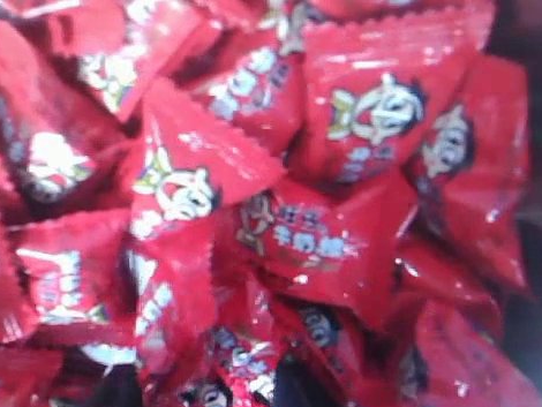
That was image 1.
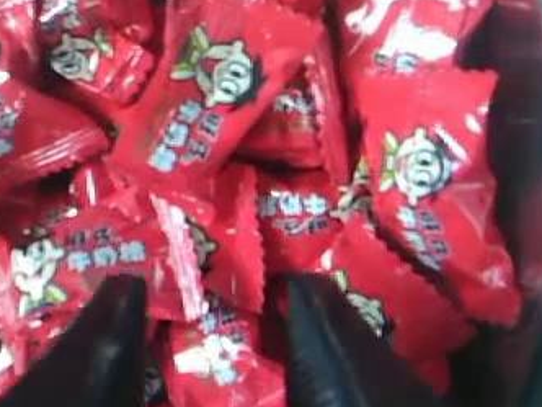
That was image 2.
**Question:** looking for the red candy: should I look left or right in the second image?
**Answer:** right

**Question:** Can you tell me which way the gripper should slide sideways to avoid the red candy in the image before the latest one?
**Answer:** left

